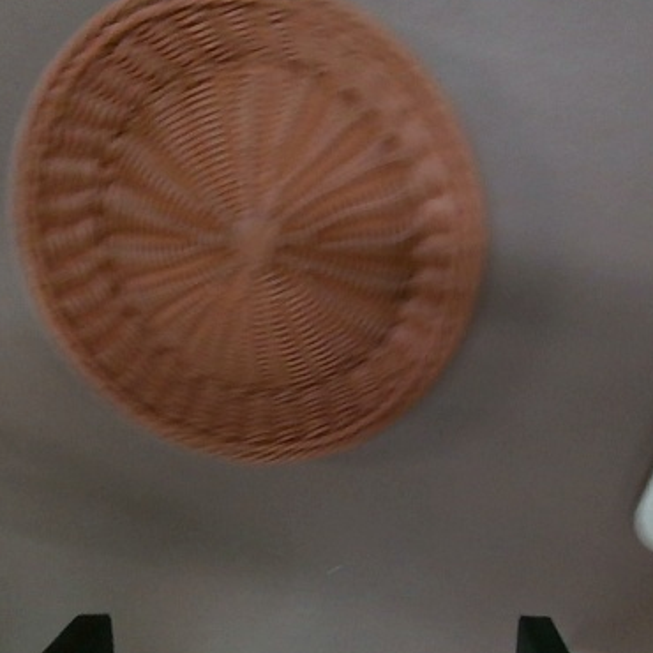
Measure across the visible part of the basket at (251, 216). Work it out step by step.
Real size ≈ 29.2 cm
Opposite edges: (72, 40), (424, 392)
Size in pixels = √((424 - 72)² + (392 - 40)²) = 498 px
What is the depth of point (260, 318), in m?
0.481
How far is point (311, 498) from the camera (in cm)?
54.8
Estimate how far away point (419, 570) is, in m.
0.561
